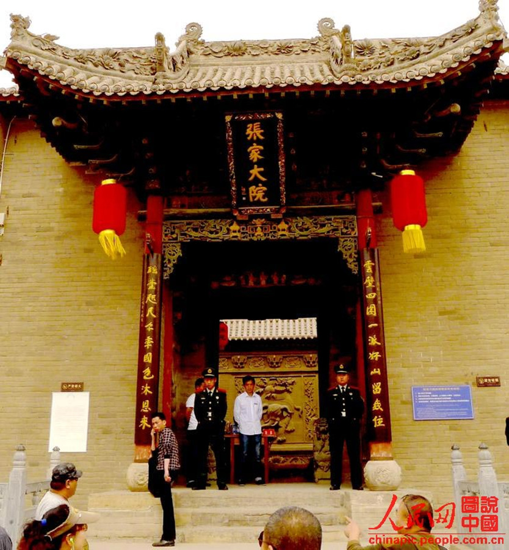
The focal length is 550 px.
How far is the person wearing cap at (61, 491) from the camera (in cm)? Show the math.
Opposite edges: (64, 463), (40, 519)
True span ≈ 36.0 cm
Apparent span = √((64 − 40)² + (519 − 463)²) = 61 px
Depth = focal length × true span ÷ apparent span = 550 × 36.0 ÷ 61 = 324.6 cm
